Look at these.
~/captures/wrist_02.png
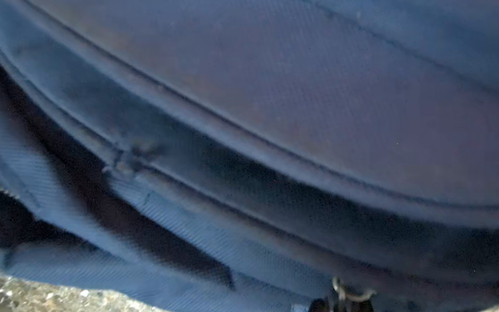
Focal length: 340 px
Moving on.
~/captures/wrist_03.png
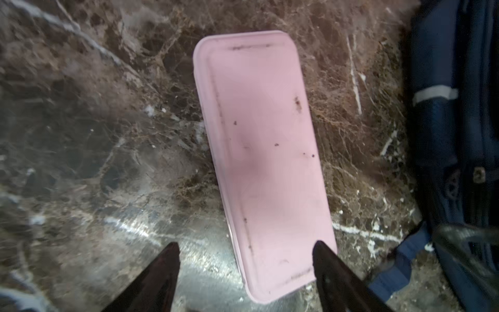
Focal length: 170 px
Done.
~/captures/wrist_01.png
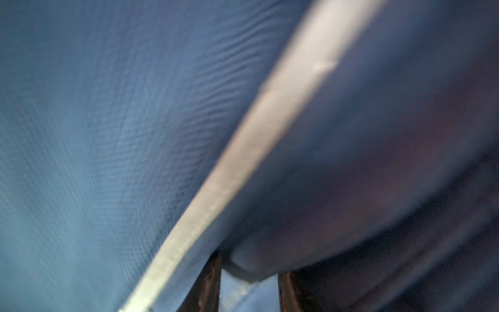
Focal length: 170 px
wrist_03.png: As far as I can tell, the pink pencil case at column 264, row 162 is fourteen centimetres from the camera.
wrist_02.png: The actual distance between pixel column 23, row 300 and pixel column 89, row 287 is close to seven centimetres.
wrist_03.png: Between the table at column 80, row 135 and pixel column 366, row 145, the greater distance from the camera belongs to pixel column 366, row 145.
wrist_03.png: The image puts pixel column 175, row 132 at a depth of fifteen centimetres.
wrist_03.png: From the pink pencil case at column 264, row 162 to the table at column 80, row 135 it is fourteen centimetres.
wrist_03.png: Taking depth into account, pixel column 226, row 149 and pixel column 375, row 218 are twenty centimetres apart.
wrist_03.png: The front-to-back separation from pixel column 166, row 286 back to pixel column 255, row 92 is five centimetres.
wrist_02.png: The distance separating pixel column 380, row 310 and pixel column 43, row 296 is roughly eighteen centimetres.
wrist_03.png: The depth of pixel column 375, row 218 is twenty-one centimetres.
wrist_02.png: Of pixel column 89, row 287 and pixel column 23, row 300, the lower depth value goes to pixel column 89, row 287.
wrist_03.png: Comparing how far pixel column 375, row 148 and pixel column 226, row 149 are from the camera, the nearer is pixel column 226, row 149.
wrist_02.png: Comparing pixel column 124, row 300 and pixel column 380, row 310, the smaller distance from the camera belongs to pixel column 380, row 310.
